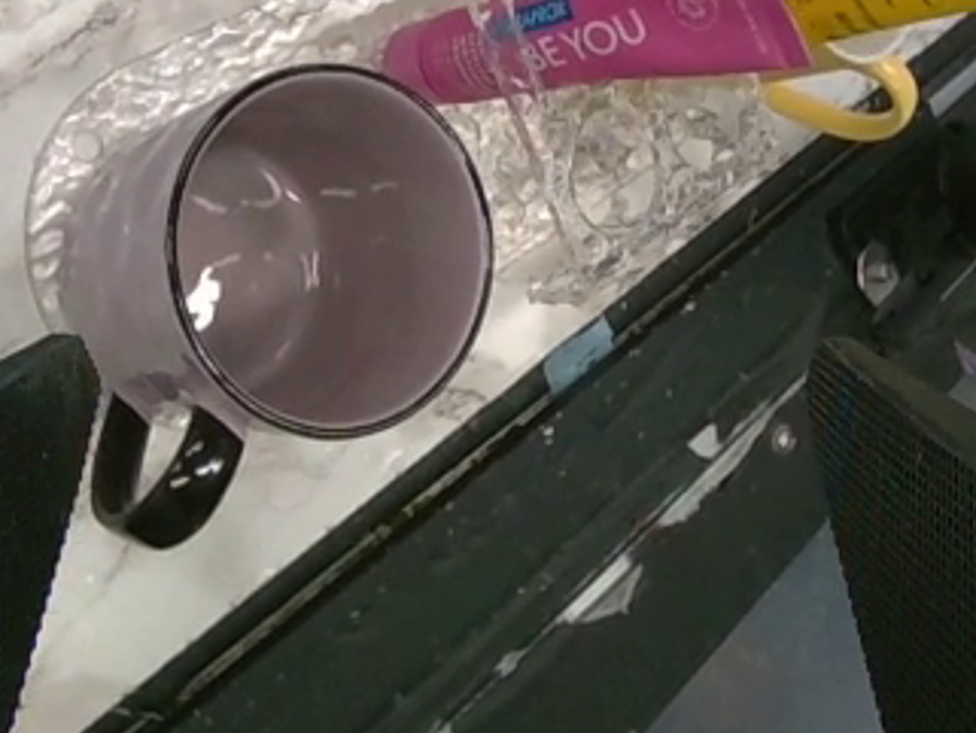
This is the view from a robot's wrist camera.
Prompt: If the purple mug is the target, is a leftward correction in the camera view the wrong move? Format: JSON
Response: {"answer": "no"}

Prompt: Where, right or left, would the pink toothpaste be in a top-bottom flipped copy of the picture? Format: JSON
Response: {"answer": "right"}

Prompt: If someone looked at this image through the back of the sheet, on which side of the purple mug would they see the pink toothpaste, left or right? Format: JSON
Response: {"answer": "left"}

